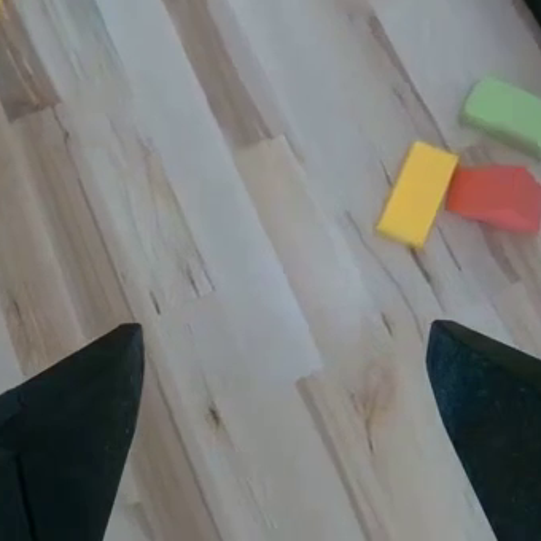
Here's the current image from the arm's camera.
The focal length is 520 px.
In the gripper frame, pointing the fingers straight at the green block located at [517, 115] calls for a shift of 16.4 cm right and 2.8 cm up.
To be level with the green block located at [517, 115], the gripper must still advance 23.7 cm.
